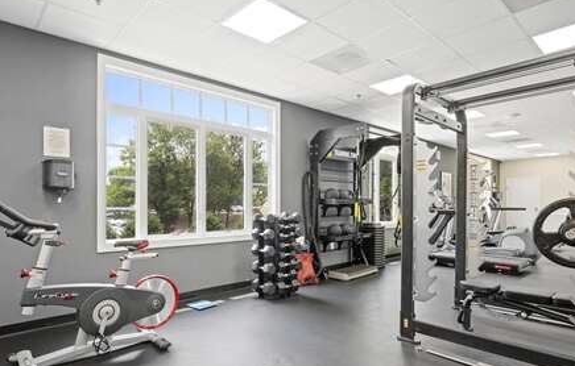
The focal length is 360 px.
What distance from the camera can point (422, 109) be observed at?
11.6ft

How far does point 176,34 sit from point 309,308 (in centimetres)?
347

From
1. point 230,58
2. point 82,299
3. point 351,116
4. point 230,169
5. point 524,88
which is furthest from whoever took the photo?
point 351,116

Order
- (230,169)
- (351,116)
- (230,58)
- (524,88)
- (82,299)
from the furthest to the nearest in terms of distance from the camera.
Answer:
(351,116) > (230,169) > (230,58) > (524,88) > (82,299)

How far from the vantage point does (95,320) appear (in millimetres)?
2679

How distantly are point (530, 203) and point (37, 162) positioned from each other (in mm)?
15176

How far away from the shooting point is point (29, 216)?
3.44 m

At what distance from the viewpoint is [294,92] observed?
19.1ft

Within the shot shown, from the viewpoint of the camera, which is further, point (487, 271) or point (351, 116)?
point (351, 116)

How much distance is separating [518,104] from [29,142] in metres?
7.26

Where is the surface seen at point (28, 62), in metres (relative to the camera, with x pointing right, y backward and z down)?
(-2.61, -3.59, -1.19)

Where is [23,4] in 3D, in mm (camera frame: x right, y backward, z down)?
(-2345, -3214, -1561)

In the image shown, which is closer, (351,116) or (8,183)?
(8,183)

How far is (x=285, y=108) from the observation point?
6.23 m

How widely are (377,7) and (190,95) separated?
8.86 ft

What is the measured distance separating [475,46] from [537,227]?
2.59 meters

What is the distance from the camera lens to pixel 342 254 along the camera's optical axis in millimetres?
7088

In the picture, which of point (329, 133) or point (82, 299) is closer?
point (82, 299)

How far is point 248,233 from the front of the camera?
17.9 feet

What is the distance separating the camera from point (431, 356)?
293 cm

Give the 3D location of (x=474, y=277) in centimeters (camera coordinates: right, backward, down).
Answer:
(229, -444, 119)

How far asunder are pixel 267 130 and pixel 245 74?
46.6 inches

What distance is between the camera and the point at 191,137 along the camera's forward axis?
16.4 feet
